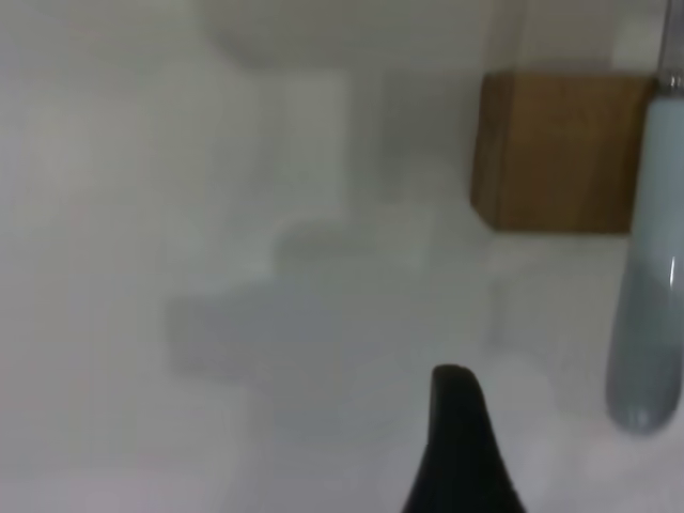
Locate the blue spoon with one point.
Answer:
(648,267)

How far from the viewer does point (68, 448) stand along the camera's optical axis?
0.636 feet

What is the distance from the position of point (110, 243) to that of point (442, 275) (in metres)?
0.091

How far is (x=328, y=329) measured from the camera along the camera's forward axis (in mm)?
184

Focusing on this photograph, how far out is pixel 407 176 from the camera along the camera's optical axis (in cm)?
17.3

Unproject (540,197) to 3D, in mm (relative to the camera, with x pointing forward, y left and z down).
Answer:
(138, -40, -14)

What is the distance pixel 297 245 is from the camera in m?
0.178

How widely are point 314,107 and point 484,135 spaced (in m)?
0.044

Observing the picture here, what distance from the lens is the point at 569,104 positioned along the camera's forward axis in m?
0.133

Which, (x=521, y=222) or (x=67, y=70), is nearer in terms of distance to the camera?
(x=521, y=222)

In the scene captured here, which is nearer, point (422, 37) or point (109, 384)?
point (422, 37)

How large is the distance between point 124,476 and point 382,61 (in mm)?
140

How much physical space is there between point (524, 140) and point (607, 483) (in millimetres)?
117

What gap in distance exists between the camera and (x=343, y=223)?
177 mm

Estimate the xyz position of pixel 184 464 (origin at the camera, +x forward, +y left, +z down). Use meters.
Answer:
(0.195, 0.049, 0.059)

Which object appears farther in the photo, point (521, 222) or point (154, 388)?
point (154, 388)

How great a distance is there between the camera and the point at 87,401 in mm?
190

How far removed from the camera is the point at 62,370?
0.615 feet
